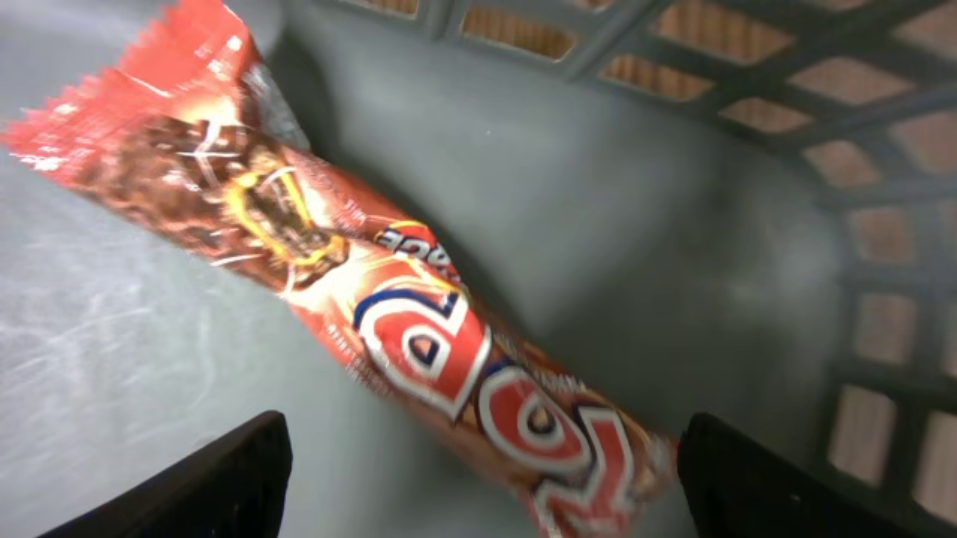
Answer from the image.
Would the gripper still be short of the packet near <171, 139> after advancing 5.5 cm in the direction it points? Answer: no
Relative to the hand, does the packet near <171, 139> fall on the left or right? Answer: left
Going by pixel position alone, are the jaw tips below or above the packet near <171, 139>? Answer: below
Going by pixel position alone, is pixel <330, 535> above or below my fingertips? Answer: below
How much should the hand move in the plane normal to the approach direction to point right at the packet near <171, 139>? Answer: 6.1 cm left; 5.3 cm up
